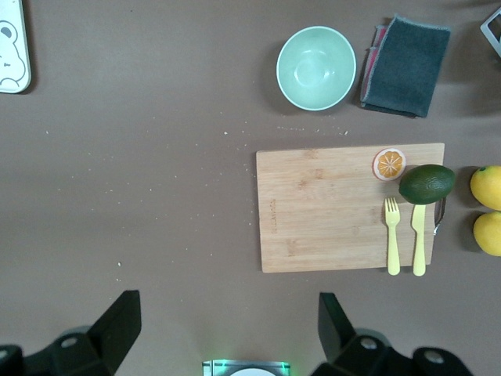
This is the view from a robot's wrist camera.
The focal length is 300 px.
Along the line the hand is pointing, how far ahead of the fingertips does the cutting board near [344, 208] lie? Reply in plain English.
The cutting board lies ahead of the gripper tips, along the gripper axis, by 388 millimetres.
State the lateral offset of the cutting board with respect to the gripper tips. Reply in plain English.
In the left-right direction, the cutting board is displaced from the claw by 183 millimetres to the right.
